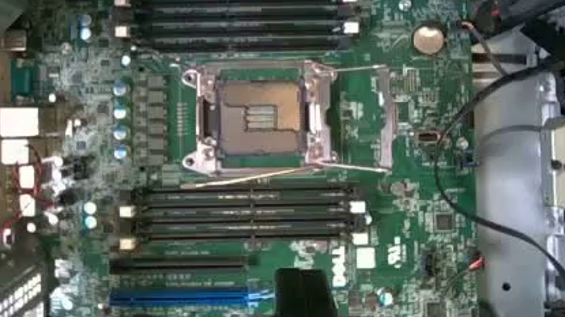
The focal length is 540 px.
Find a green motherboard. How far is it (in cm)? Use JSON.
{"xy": [196, 121], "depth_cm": 35.5}
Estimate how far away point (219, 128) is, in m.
0.359
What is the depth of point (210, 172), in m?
0.356
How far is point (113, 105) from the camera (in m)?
0.361
